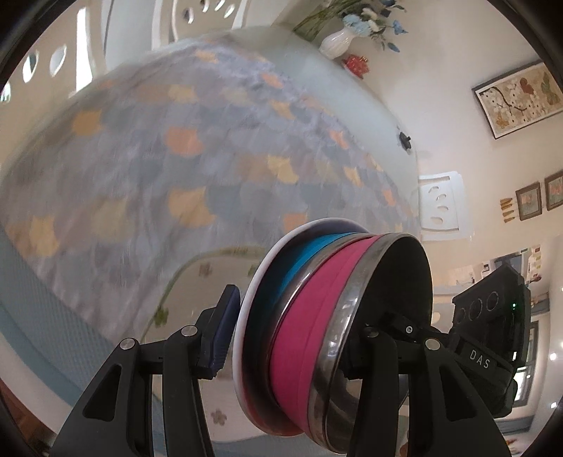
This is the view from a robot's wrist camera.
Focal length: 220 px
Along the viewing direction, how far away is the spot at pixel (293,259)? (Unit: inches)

Roughly 4 in.

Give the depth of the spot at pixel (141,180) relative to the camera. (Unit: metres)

Roughly 0.19 m.

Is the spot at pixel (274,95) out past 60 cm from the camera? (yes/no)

No.

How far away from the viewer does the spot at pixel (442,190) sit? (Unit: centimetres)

Roughly 67 cm.

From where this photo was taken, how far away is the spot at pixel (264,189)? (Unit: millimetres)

Roughly 277 mm.

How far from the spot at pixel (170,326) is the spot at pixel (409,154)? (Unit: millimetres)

Roughly 917 mm.

